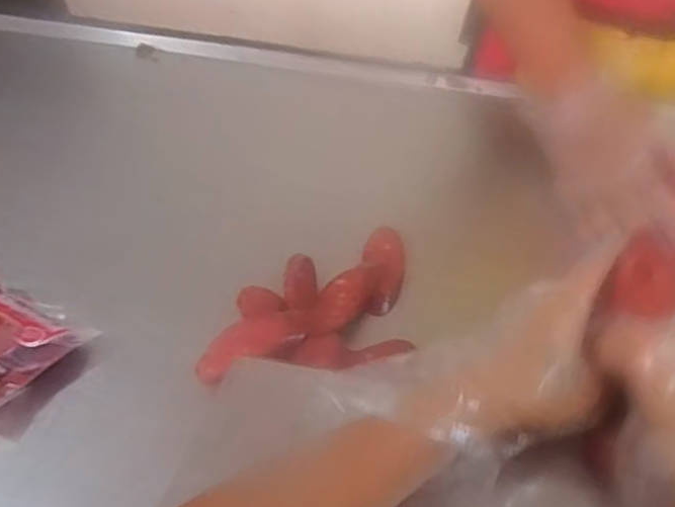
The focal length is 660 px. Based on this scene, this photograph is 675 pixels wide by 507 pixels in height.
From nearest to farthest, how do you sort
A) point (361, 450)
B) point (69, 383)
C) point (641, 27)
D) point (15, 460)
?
point (361, 450) → point (15, 460) → point (69, 383) → point (641, 27)

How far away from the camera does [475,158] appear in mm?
1087

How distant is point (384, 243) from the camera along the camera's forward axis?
25.53 inches

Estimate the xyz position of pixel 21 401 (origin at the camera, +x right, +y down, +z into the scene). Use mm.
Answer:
(-257, 125, 571)

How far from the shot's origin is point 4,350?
0.565m

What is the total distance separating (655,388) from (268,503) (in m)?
0.199

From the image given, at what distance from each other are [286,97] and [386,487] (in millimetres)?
855

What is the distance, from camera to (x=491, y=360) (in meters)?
0.347

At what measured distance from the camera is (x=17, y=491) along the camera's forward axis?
1.701 ft

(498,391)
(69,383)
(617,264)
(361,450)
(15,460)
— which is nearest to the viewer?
(361,450)

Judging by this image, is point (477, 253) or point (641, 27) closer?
point (641, 27)

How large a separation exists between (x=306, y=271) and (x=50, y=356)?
0.733 feet

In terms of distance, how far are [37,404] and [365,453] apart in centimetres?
38.7

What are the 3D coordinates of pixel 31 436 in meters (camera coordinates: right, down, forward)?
(-0.238, 0.147, 0.541)

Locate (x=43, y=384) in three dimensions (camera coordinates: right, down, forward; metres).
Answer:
(-0.242, 0.112, 0.577)

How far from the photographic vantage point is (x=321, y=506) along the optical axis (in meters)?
0.281

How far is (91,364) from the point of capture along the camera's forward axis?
0.593 m

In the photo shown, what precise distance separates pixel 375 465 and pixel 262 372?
137 millimetres

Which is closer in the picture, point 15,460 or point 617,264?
point 617,264

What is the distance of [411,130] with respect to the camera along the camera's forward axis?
109.9cm

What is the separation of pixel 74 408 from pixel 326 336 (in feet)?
0.682

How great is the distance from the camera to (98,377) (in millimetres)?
586

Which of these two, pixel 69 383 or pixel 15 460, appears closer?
pixel 15 460
